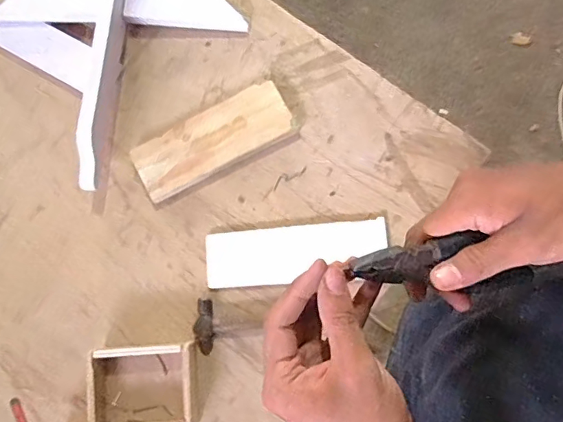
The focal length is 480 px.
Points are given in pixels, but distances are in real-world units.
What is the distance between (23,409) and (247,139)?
0.46 meters

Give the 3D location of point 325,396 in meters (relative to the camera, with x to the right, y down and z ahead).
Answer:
(0.026, 0.110, 0.281)

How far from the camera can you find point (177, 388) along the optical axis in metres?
0.61

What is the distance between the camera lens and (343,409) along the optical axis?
0.27 meters

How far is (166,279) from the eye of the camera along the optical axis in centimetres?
63.8

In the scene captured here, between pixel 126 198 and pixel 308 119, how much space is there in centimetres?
27.6

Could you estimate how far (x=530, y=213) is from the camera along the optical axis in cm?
29.1

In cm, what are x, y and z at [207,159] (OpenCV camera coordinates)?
(-10.1, -7.0, 64.5)

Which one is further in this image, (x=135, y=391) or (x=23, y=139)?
(x=23, y=139)

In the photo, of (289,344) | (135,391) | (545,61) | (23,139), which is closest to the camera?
(289,344)

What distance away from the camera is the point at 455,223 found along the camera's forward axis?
1.037 feet

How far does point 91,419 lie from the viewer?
581 mm

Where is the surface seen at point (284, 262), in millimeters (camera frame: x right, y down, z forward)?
(4, 69, 635)

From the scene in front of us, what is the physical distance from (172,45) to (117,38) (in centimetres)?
7.9

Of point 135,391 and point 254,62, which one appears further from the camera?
point 254,62

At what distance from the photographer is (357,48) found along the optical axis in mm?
1493

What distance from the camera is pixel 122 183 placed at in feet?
2.17

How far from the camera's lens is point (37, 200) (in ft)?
2.17

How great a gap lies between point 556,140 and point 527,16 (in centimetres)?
38.7

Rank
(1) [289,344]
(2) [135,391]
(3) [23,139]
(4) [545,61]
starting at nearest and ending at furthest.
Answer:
(1) [289,344]
(2) [135,391]
(3) [23,139]
(4) [545,61]

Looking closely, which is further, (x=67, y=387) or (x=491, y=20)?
(x=491, y=20)

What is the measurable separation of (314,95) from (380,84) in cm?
9.4

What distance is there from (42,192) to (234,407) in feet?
1.29
